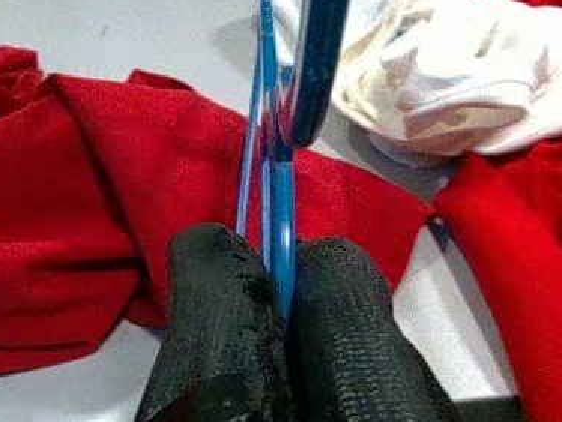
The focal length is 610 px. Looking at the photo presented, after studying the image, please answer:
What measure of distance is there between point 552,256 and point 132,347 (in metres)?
0.162

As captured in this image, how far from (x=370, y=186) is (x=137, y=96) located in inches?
5.07

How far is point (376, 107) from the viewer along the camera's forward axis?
1.098 feet

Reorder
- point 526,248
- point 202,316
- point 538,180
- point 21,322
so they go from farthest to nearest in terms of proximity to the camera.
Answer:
point 538,180
point 526,248
point 21,322
point 202,316

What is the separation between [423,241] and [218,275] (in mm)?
217

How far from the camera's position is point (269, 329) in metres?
0.071

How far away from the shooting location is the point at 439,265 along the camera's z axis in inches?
10.62

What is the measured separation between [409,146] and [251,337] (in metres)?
0.258

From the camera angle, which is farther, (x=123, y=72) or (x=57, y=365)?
(x=123, y=72)

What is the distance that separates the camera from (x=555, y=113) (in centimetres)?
30.1

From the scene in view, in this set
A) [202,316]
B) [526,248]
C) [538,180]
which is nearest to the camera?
[202,316]

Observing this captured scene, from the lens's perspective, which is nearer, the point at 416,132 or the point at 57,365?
the point at 57,365

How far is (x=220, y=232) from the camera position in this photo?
3.55 inches

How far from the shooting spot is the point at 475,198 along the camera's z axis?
0.277 meters

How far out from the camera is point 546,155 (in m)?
0.299

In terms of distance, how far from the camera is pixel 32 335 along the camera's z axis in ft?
0.670

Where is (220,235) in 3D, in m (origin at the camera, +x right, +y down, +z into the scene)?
(-0.009, 0.004, 0.089)

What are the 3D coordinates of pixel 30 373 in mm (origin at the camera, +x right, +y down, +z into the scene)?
(-90, 59, 212)

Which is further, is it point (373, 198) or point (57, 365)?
point (373, 198)

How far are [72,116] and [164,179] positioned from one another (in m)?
0.040

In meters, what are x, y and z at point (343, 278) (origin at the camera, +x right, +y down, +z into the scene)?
(0.008, 0.009, 0.082)

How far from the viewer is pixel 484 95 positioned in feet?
0.827

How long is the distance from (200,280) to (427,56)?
0.753 feet
